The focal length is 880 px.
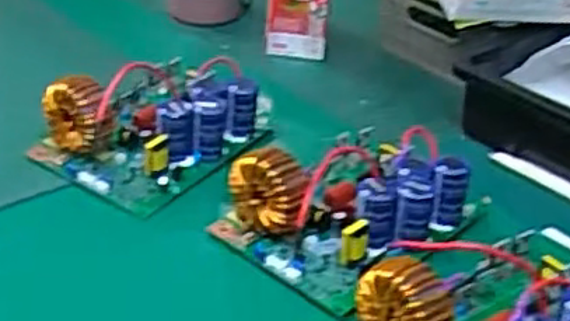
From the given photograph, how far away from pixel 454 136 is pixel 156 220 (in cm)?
32.2

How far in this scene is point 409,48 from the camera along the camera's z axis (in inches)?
41.00

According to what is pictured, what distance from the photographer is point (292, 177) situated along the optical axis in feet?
2.25

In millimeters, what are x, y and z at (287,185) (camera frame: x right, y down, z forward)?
(2, 19, 684)

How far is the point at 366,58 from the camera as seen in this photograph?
109.6 centimetres

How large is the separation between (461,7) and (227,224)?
36.9 centimetres

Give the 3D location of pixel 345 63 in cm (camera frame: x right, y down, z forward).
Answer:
(7.5, -12.1, 110.3)

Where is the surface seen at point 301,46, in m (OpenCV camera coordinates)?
(0.019, -0.133, 1.029)

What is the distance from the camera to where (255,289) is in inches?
25.75

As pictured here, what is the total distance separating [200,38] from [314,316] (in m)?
0.56

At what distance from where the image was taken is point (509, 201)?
0.80 metres

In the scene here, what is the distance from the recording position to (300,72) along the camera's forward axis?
3.322 feet

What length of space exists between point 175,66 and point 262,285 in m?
0.32

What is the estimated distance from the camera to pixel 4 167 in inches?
30.34

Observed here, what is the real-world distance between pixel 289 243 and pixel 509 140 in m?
0.29

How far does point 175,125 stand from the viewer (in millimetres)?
765

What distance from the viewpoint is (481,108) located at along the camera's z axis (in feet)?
2.88

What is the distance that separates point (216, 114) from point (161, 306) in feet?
0.69
